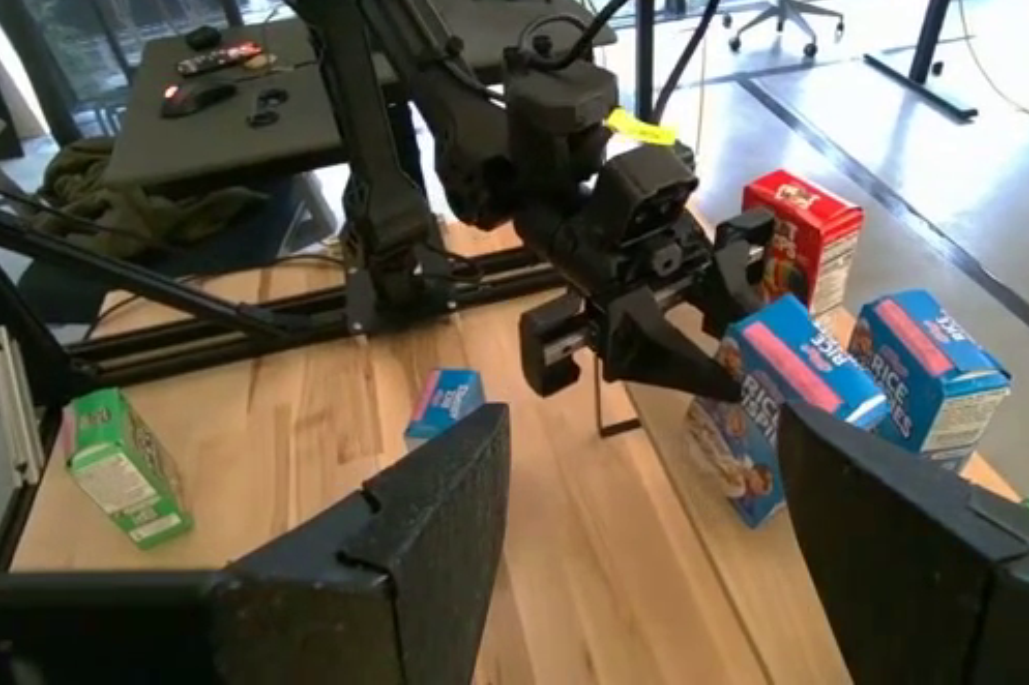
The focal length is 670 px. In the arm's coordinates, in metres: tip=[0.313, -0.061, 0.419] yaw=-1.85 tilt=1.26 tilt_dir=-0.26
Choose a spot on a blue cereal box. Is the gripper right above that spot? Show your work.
Blue cereal box: at (779, 354)
Where the gripper would land: below the picture
Offset right in the picture ≈ 0.070 m
Offset up in the picture ≈ 0.155 m
Picture right, in the arm's axes = (cos(yaw), sin(yaw)) = (cos(-1.85), sin(-1.85)) = (-0.276, -0.961)
Picture up, in the arm's axes = (-sin(yaw), cos(yaw)) = (0.961, -0.276)
Move = offset right · picture right + offset up · picture up = 0.070 · (-0.276, -0.961) + 0.155 · (0.961, -0.276) = (0.130, -0.110) m
Target = tip + move = (0.313, -0.061) + (0.130, -0.110) = (0.443, -0.171) m
Distance to move = √(0.130² + (-0.110)²) = 0.170 m
Lined up (within 0.02 m)? 0.170 ≥ 0.02, so no
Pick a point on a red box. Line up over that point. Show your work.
Red box: at (816, 218)
Where the gripper would land: below the picture
Offset right in the picture ≈ 0.132 m
Offset up in the picture ≈ 0.318 m
Picture right, in the arm's axes = (cos(yaw), sin(yaw)) = (cos(-1.85), sin(-1.85)) = (-0.276, -0.961)
Picture up, in the arm's axes = (-sin(yaw), cos(yaw)) = (0.961, -0.276)
Move = offset right · picture right + offset up · picture up = 0.132 · (-0.276, -0.961) + 0.318 · (0.961, -0.276) = (0.269, -0.215) m
Target = tip + move = (0.313, -0.061) + (0.269, -0.215) = (0.582, -0.276) m
Distance to move = √(0.269² + (-0.215)²) = 0.344 m
Lined up before the move (within 0.02 m)? 0.344 ≥ 0.02, so no
